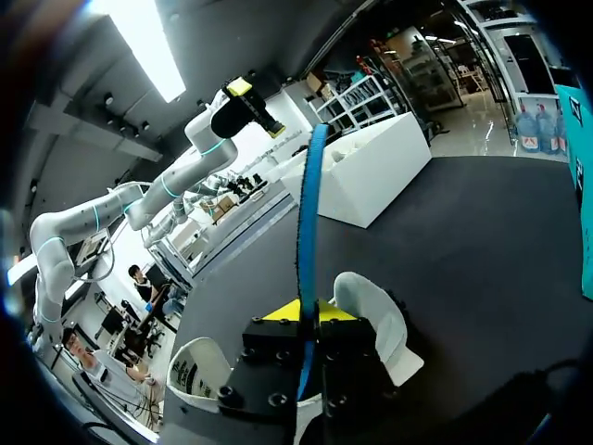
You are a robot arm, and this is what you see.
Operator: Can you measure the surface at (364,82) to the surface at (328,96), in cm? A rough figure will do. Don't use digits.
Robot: one hundred forty-two centimetres
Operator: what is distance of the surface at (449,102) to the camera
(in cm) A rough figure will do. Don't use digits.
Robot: three hundred twelve centimetres
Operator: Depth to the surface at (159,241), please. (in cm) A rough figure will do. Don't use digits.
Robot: one hundred forty-five centimetres
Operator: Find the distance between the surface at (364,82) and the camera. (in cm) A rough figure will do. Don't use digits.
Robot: two hundred fifty-three centimetres
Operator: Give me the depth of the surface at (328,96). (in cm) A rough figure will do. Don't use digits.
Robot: three hundred seventy-three centimetres
